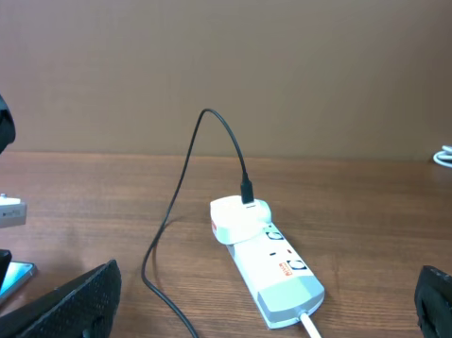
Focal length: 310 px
Operator: Quick one: gripper-relative move to the white adapter at <283, 282>, all three components?
Robot: Right 1.4 centimetres, down 15.8 centimetres, forward 15.6 centimetres.
